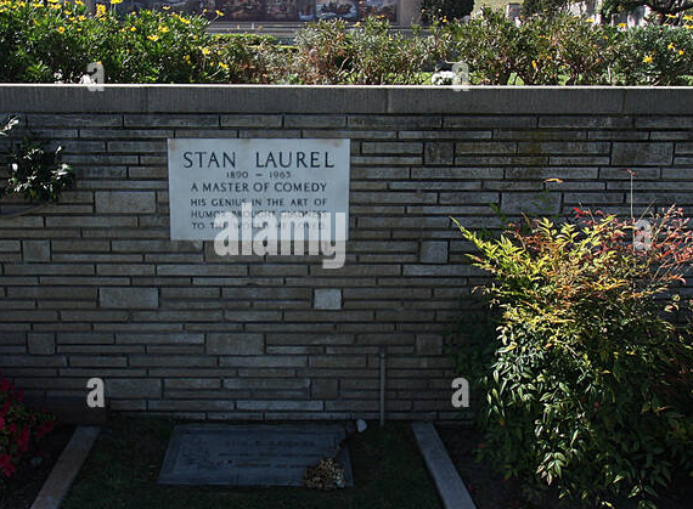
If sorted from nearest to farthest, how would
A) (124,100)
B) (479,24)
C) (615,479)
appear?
(615,479), (124,100), (479,24)

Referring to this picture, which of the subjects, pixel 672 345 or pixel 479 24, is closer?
pixel 672 345

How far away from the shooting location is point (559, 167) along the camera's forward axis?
4948mm

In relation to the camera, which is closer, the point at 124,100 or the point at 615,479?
the point at 615,479

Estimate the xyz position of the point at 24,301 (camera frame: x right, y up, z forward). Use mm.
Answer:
(-2006, -296, 4785)

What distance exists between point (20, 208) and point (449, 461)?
2.95 metres

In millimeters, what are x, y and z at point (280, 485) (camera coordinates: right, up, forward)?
(-371, -1272, 4294)

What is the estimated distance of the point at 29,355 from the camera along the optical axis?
485 cm

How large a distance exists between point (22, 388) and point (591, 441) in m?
3.38

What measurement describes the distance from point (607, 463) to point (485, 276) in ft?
4.71

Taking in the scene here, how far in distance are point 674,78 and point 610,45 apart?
0.57 m

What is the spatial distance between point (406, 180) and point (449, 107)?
487 millimetres

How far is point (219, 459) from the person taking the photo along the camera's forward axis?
4.55m

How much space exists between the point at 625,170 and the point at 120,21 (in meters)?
3.63

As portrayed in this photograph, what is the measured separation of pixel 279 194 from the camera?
188 inches

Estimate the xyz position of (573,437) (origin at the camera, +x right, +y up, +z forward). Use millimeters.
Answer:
(1090, -898, 3933)

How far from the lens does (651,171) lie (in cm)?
499

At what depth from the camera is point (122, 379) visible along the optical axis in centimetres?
495

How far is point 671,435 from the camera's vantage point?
4.16m

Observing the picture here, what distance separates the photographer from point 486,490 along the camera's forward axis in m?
4.38

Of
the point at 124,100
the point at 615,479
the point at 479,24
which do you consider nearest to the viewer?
the point at 615,479

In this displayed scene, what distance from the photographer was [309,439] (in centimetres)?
483
